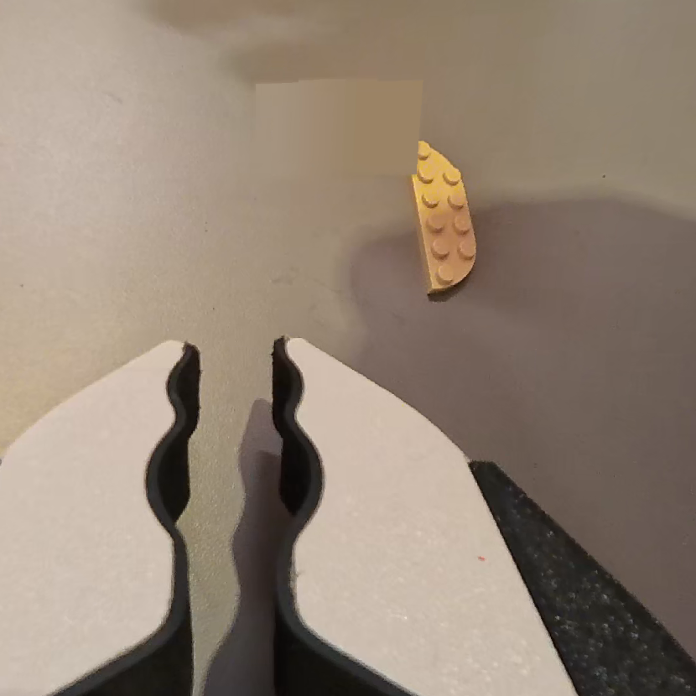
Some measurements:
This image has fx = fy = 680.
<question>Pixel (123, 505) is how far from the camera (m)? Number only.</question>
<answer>0.08</answer>
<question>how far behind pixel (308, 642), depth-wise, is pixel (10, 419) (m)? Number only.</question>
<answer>0.07</answer>
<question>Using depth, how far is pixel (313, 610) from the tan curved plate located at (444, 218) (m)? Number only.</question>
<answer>0.15</answer>
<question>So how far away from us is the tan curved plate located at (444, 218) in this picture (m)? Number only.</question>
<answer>0.20</answer>
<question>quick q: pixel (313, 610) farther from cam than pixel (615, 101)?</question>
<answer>no</answer>
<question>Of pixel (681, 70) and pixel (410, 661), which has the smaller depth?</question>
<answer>pixel (410, 661)</answer>
